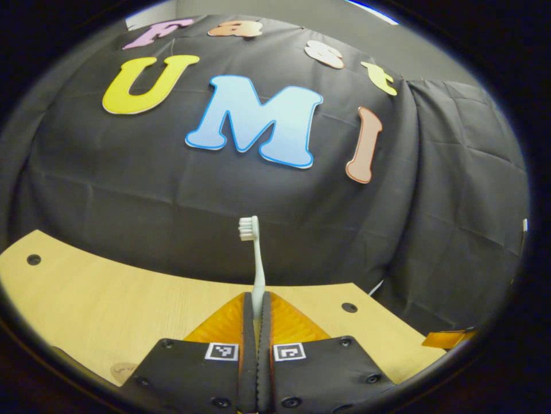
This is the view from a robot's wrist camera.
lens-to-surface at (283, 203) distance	60.0 cm
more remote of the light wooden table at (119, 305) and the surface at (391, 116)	the surface at (391, 116)
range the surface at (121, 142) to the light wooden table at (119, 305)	52.7 cm
